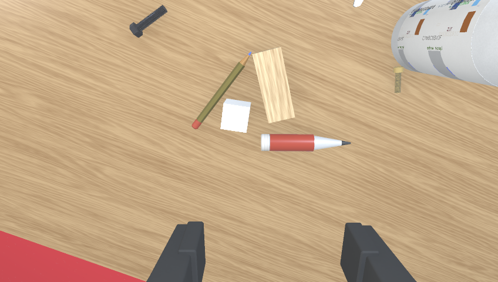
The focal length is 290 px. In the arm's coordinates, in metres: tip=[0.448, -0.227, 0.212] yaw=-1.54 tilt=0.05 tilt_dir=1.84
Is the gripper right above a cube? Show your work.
Cube: at (235, 115)
Spot straight below the gripper: (266, 113)
Error right in the image ≈ -0.032 m
Error up in the image ≈ 0.004 m
Image right, in the arm's axes = (cos(yaw), sin(yaw)) = (cos(-1.54), sin(-1.54)) = (0.031, -1.000)
Image up, in the arm's axes = (-sin(yaw), cos(yaw)) = (1.000, 0.031)
Move = error right · image right + error up · image up = -0.032 · (0.031, -1.000) + 0.004 · (1.000, 0.031) = (0.003, 0.032) m
New position = tip + move = (0.448, -0.227) + (0.003, 0.032) = (0.451, -0.195) m
Length of the move = √(0.003² + 0.032²) = 0.032 m
Lined up (within 0.02 m)? 0.032 ≥ 0.02, so no
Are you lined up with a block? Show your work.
Block: at (273, 84)
Spot straight below the gripper: (266, 113)
Error right in the image ≈ 0.006 m
Error up in the image ≈ 0.035 m
Image right, in the arm's axes = (cos(yaw), sin(yaw)) = (cos(-1.54), sin(-1.54)) = (0.031, -1.000)
Image up, in the arm's axes = (-sin(yaw), cos(yaw)) = (1.000, 0.031)
Move = error right · image right + error up · image up = 0.006 · (0.031, -1.000) + 0.035 · (1.000, 0.031) = (0.035, -0.005) m
New position = tip + move = (0.448, -0.227) + (0.035, -0.005) = (0.483, -0.232) m
Length of the move = √(0.035² + (-0.005)²) = 0.035 m
Lined up (within 0.02 m)? 0.035 ≥ 0.02, so no
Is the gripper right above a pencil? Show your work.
Pencil: at (220, 92)
Spot straight below the gripper: (266, 113)
Error right in the image ≈ -0.049 m
Error up in the image ≈ 0.024 m
Image right, in the arm's axes = (cos(yaw), sin(yaw)) = (cos(-1.54), sin(-1.54)) = (0.031, -1.000)
Image up, in the arm's axes = (-sin(yaw), cos(yaw)) = (1.000, 0.031)
Move = error right · image right + error up · image up = -0.049 · (0.031, -1.000) + 0.024 · (1.000, 0.031) = (0.022, 0.050) m
New position = tip + move = (0.448, -0.227) + (0.022, 0.050) = (0.470, -0.177) m
Length of the move = √(0.022² + 0.050²) = 0.055 m
Lined up (within 0.02 m)? 0.055 ≥ 0.02, so no
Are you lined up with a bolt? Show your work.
Bolt: at (398, 78)
Spot straight below the gripper: (266, 113)
Error right in the image ≈ 0.132 m
Error up in the image ≈ 0.041 m
Image right, in the arm's axes = (cos(yaw), sin(yaw)) = (cos(-1.54), sin(-1.54)) = (0.031, -1.000)
Image up, in the arm's axes = (-sin(yaw), cos(yaw)) = (1.000, 0.031)
Move = error right · image right + error up · image up = 0.132 · (0.031, -1.000) + 0.041 · (1.000, 0.031) = (0.045, -0.131) m
New position = tip + move = (0.448, -0.227) + (0.045, -0.131) = (0.493, -0.358) m
Length of the move = √(0.045² + (-0.131)²) = 0.139 m
Lined up (within 0.02 m)? 0.139 ≥ 0.02, so no
